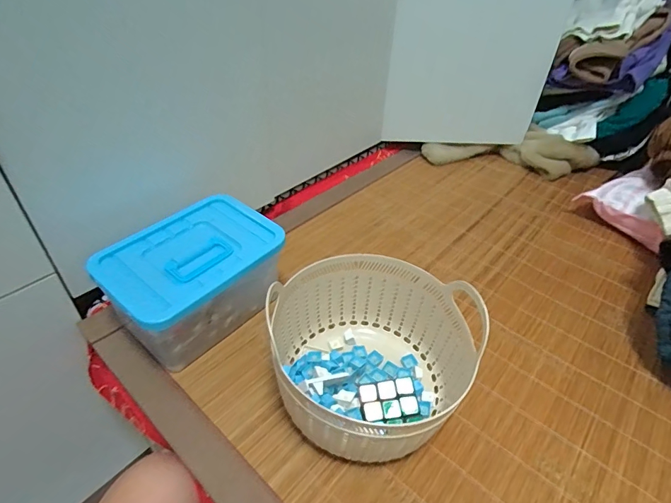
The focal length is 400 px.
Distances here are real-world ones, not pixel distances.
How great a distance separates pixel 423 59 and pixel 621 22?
411 millimetres

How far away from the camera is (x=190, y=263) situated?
537 mm

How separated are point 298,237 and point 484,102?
2.032 ft

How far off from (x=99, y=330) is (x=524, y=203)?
857 mm

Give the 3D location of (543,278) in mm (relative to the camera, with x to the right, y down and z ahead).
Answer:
(368, 48, 708)

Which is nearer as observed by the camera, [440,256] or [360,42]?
[440,256]

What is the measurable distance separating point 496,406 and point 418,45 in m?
0.787

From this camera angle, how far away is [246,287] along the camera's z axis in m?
0.554

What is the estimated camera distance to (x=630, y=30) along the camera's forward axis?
0.843m

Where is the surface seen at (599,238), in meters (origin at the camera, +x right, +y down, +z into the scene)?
(0.531, -0.026, 0.803)

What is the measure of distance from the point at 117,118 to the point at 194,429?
0.379 m

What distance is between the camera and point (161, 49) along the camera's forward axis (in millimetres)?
454

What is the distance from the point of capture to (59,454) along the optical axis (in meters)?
0.672

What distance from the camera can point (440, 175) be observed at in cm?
95.6

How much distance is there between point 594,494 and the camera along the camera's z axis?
1.430ft

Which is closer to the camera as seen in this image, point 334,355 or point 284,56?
point 334,355

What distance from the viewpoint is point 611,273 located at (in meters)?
0.728

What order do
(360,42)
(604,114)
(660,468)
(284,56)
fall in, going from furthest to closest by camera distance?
(604,114) > (360,42) > (284,56) > (660,468)

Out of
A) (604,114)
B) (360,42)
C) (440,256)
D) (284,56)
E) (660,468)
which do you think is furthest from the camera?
(604,114)

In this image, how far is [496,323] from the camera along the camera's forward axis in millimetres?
613

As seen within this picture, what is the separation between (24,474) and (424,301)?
0.687 m

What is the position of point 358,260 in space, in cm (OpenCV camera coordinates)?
(3.1, 1.2, 53.8)

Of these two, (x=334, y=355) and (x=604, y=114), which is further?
(x=604, y=114)
